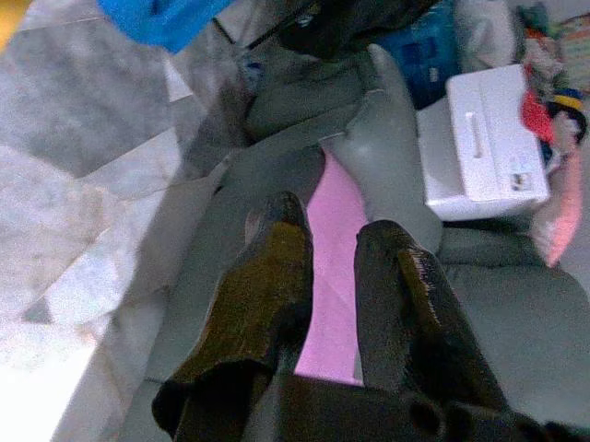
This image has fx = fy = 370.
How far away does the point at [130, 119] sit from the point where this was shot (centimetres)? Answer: 91.4
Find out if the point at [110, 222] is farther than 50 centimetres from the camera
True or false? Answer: true
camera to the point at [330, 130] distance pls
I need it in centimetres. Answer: 86.9
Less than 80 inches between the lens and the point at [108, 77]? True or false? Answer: true
